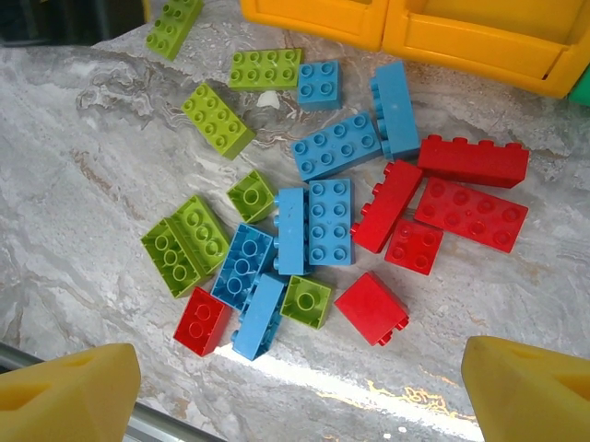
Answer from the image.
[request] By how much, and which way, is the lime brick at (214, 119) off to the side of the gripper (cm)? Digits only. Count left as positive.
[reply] 7.0
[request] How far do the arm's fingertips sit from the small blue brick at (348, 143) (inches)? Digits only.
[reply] 7.9
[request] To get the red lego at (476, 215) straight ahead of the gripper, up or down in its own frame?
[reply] down
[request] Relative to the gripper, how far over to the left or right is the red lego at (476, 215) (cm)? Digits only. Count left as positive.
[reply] -11.8
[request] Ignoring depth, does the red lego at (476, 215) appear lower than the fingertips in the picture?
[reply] no
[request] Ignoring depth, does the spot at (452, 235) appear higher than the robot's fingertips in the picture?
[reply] yes
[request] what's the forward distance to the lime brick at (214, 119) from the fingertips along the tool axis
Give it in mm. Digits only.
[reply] 244
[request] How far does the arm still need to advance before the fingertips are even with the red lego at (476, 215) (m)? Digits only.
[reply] 0.145
